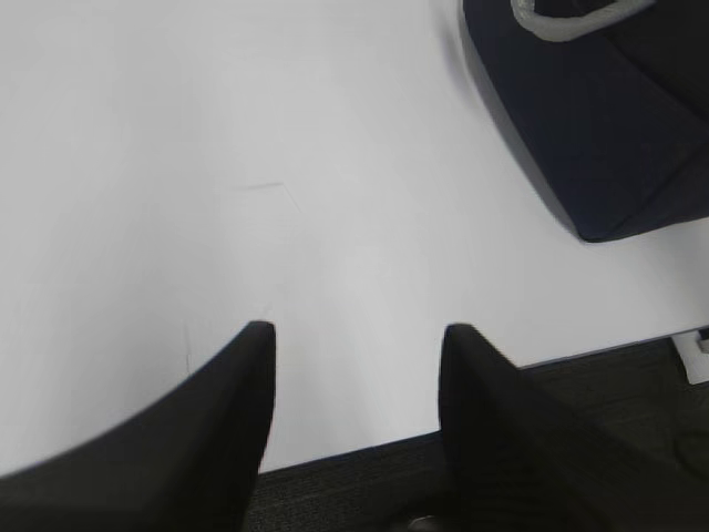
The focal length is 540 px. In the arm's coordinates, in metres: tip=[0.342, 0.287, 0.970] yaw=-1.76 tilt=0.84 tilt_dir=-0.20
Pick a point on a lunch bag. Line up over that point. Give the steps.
Lunch bag: at (604, 123)
Going straight down, the gripper lands at: (350, 512)
Gap right in the image ≈ 0.148 m
Gap up in the image ≈ 0.196 m
Image right, in the arm's axes = (cos(yaw), sin(yaw)) = (cos(-1.76), sin(-1.76)) = (-0.188, -0.982)
Image up, in the arm's axes = (-sin(yaw), cos(yaw)) = (0.982, -0.188)
Move = gap right * image right + gap up * image up = 0.148 * (-0.188, -0.982) + 0.196 * (0.982, -0.188) = (0.165, -0.182) m
Target = tip + move = (0.342, 0.287) + (0.165, -0.182) = (0.507, 0.105) m
Length of the move = sqrt(0.165^2 + (-0.182)^2) = 0.246 m
Lined up already (within 0.02 m)? 0.246 >= 0.02, so no
